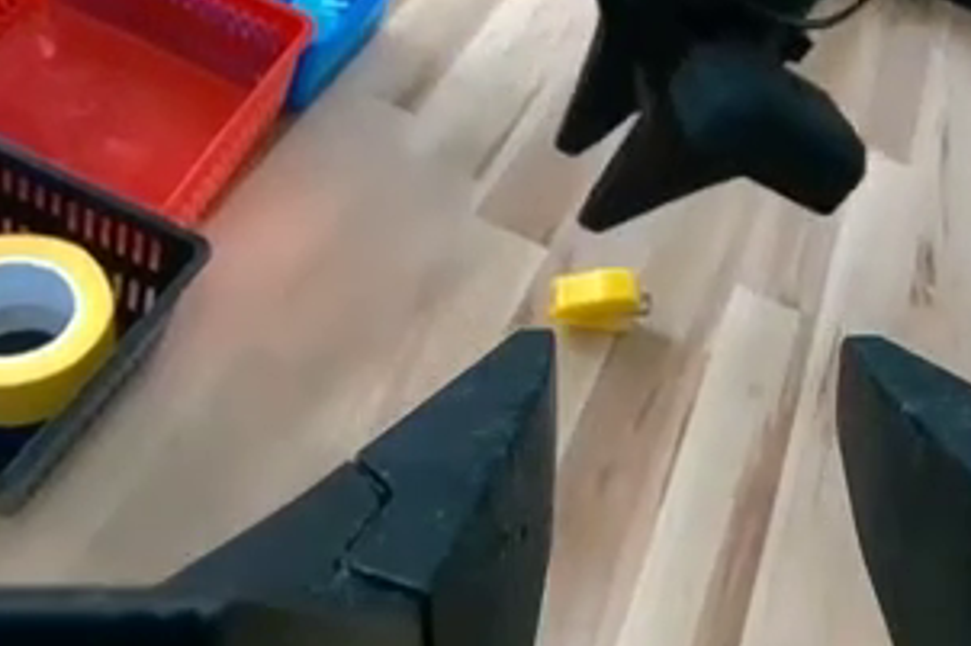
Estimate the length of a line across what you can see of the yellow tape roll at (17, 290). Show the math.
Real size ≈ 6.5 cm
Opposite edges: (8, 236), (8, 425)
Size in pixels = 425 - 236 = 189 px
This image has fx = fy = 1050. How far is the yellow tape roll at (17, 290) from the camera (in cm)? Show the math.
Distance = focal length × real size / size in pixels = 1050 × 6.5 / 189 = 36.1 cm
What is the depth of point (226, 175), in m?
0.437
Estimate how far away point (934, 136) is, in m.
0.636
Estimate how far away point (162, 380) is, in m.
0.393
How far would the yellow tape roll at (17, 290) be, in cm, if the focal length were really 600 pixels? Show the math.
Distance = focal length × real size / size in pixels = 600 × 6.5 / 189 = 20.6 cm
